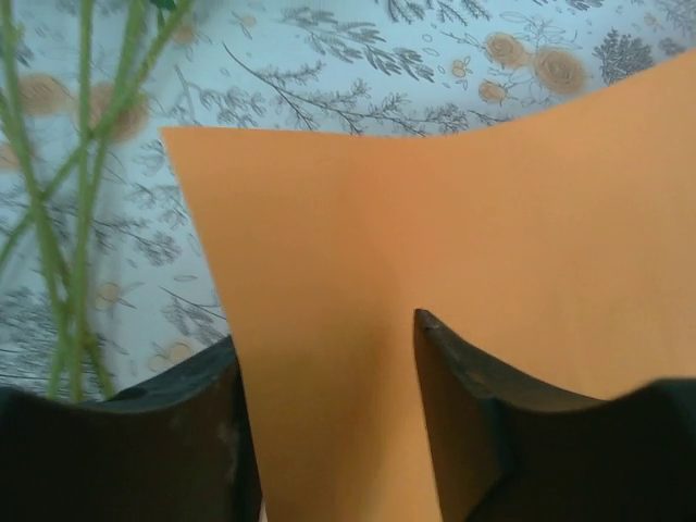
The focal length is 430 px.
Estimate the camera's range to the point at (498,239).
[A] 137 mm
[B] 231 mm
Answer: B
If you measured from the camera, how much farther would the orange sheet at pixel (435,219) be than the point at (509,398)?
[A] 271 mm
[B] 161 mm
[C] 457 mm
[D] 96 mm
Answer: B
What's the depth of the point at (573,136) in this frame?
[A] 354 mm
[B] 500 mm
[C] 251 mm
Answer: C
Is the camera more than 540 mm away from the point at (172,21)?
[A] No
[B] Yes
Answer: A
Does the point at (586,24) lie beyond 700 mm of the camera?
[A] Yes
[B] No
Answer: B
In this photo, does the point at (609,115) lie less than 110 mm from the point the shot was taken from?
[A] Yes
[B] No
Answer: B
